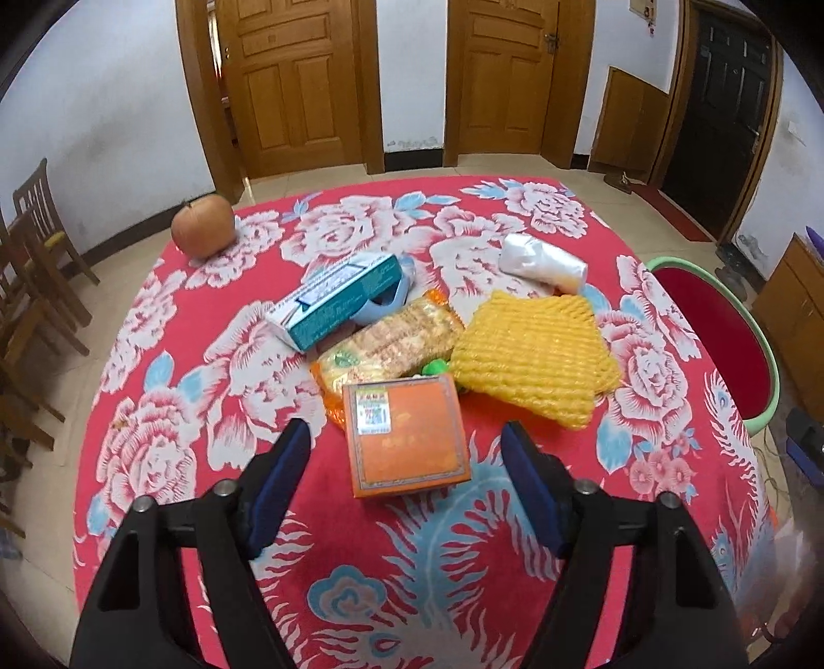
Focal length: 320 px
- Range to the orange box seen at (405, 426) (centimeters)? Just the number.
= 11.2
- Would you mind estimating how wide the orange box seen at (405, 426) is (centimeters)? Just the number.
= 4.2
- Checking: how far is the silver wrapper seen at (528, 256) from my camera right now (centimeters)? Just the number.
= 22.7
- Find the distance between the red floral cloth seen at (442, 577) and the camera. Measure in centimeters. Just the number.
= 11.9
